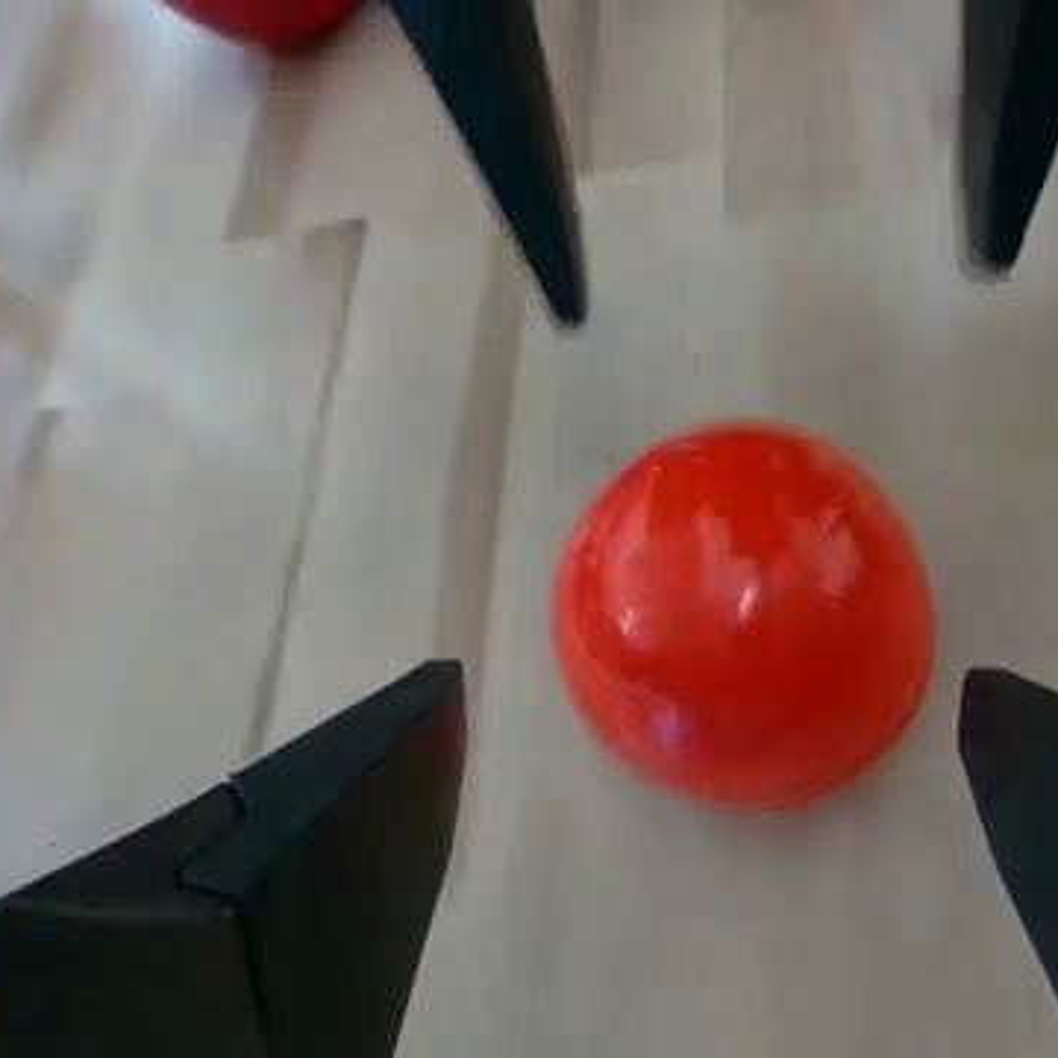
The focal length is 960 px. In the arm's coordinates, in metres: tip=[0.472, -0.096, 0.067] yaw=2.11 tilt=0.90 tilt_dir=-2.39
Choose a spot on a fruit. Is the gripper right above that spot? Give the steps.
Fruit: pixel (745, 615)
Where the gripper would land: (734, 738)
Gap right in the picture ≈ 0.003 m
Gap up in the picture ≈ 0.013 m
Picture right, in the arm's axes = (cos(yaw), sin(yaw)) = (cos(2.11), sin(2.11)) = (-0.513, 0.858)
Picture up, in the arm's axes = (-sin(yaw), cos(yaw)) = (-0.858, -0.513)
Move = gap right * picture right + gap up * picture up = 0.003 * (-0.513, 0.858) + 0.013 * (-0.858, -0.513) = (-0.013, -0.004) m
Goal = tip + move = (0.472, -0.096) + (-0.013, -0.004) = (0.459, -0.100) m
Distance to move = sqrt((-0.013)^2 + (-0.004)^2) = 0.014 m
Lined up (within 0.02 m)? 0.014 < 0.02, so yes
